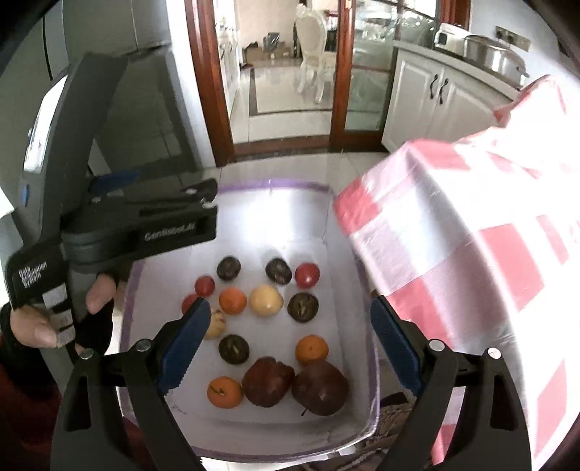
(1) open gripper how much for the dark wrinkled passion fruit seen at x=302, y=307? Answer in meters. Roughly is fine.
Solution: It's about 0.04 m across.
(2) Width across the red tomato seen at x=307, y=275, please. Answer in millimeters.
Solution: Looks like 37 mm.
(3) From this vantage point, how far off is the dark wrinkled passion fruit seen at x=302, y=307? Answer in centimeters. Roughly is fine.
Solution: It's about 29 cm away.
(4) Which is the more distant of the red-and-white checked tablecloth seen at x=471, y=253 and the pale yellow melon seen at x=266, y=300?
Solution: The pale yellow melon.
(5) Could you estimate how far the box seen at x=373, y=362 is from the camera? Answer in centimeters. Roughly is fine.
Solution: 17 cm from the camera.
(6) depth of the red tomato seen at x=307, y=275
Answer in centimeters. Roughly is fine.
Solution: About 32 cm from the camera.
